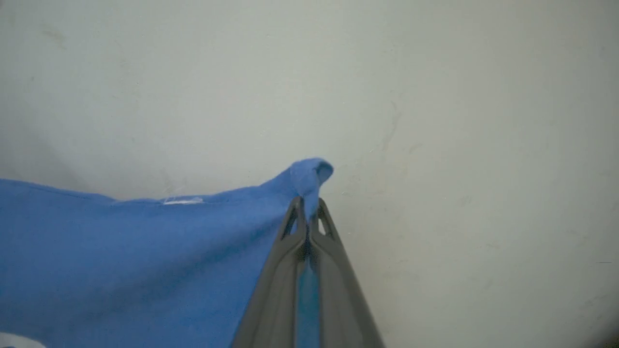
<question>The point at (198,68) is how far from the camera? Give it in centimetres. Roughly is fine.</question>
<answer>19 centimetres</answer>
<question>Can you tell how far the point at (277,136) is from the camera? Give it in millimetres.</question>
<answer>233 millimetres</answer>
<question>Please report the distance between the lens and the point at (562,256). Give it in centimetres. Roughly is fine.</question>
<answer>29 centimetres</answer>
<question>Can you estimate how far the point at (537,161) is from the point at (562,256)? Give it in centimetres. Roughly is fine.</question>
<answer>16 centimetres</answer>
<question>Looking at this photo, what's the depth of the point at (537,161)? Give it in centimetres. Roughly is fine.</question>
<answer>23 centimetres</answer>
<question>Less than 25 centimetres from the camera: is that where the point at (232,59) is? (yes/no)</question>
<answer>yes</answer>
